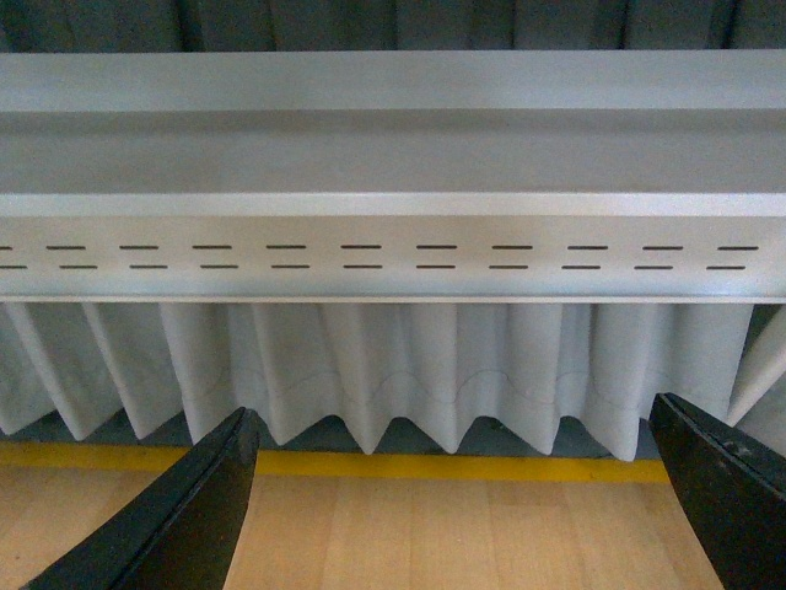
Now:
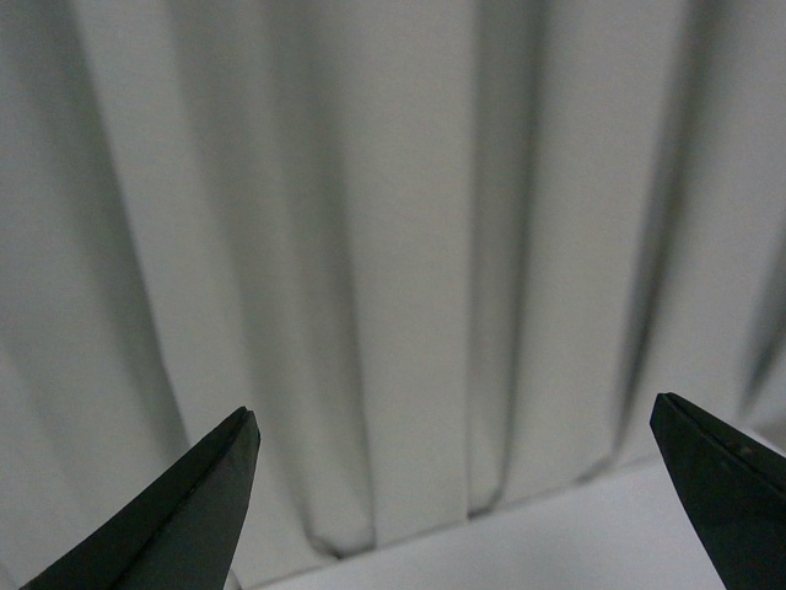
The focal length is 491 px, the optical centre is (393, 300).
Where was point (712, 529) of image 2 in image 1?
on the gripper
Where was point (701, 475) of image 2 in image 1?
on the gripper
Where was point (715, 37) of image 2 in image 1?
out of view
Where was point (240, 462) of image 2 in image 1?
on the gripper
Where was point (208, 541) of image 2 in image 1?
on the gripper
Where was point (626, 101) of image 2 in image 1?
out of view
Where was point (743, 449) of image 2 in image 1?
on the gripper
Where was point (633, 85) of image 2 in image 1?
out of view
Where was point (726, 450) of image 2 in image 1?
on the gripper
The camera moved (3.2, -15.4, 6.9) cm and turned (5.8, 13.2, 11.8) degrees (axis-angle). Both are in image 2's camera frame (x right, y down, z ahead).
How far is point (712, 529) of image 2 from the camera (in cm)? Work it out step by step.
Match in image 1: it moves with the camera, so can't triangulate
Depth: about 8.4 cm
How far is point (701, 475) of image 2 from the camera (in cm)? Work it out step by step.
Match in image 1: it moves with the camera, so can't triangulate
Depth: about 8.5 cm
